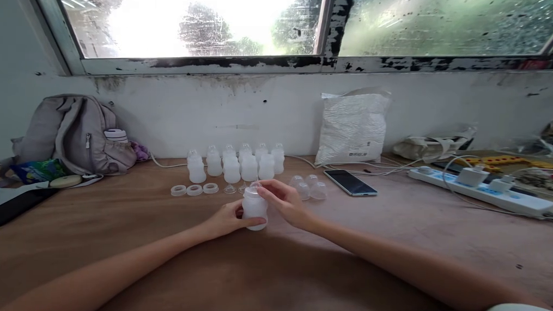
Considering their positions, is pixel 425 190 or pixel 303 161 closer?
pixel 425 190

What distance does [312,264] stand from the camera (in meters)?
0.289

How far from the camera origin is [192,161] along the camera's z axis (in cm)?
46.8

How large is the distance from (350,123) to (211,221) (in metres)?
0.578

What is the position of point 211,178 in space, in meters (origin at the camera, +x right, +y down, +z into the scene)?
(-0.212, 0.101, 0.531)

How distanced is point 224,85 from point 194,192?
0.491 meters

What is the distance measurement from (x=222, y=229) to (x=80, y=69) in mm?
838

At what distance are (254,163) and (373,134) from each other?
16.73 inches

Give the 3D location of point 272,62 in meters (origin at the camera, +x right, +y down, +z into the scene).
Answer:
(-0.018, -0.438, 0.617)

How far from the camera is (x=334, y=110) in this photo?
646mm

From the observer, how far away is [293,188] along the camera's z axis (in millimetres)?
323

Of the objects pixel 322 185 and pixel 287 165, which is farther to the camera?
pixel 287 165

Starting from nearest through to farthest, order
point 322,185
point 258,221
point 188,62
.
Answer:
point 258,221 → point 322,185 → point 188,62

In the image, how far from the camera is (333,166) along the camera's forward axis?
69.3 centimetres

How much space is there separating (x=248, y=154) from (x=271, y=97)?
0.311 m

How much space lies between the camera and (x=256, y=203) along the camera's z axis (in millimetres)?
318

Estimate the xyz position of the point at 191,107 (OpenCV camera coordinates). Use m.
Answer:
(-0.322, -0.245, 0.604)

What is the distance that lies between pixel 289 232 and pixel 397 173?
511mm

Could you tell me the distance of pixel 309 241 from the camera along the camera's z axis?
338 millimetres

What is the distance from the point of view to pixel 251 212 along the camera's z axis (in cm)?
32.3

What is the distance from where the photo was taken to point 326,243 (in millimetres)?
337

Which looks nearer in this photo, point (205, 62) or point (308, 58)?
point (205, 62)

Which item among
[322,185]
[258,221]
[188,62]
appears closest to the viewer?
[258,221]
